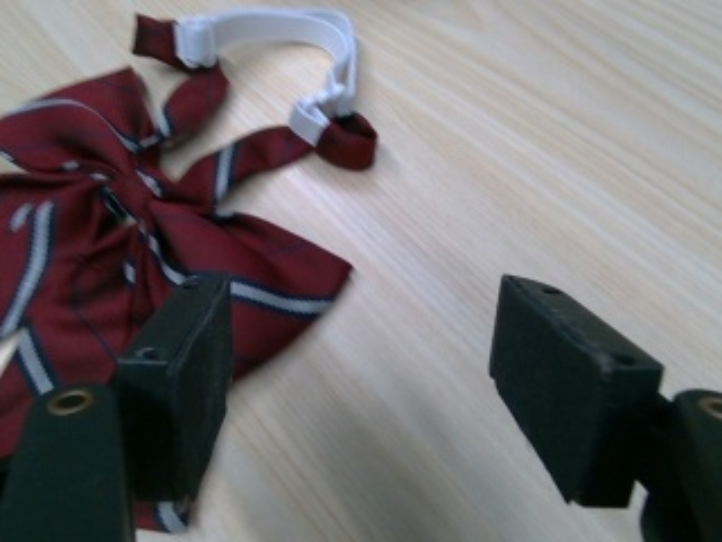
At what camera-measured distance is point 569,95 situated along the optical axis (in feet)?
0.585

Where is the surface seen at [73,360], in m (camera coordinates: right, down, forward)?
(-0.081, 0.025, 0.130)

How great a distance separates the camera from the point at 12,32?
0.623ft

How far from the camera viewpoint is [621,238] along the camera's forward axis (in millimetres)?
153

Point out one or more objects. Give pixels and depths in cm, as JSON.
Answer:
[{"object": "strap", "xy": [274, 25], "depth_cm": 18.8}, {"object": "knot", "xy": [118, 208], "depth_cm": 14.5}]

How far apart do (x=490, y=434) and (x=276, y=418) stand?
55 mm

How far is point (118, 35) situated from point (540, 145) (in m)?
0.168

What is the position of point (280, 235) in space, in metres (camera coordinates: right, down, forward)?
(-0.024, -0.010, 0.146)

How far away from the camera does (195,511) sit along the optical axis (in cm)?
11.8

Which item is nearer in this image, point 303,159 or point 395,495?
point 395,495

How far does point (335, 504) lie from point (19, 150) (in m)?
0.148

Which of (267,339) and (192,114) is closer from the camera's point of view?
(267,339)

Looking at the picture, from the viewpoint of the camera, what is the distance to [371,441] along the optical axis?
126 mm

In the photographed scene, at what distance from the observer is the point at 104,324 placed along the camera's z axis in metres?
0.135

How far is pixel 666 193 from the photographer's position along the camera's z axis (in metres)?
0.161

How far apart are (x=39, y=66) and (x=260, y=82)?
0.090 metres

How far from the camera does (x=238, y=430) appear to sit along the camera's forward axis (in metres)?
0.126
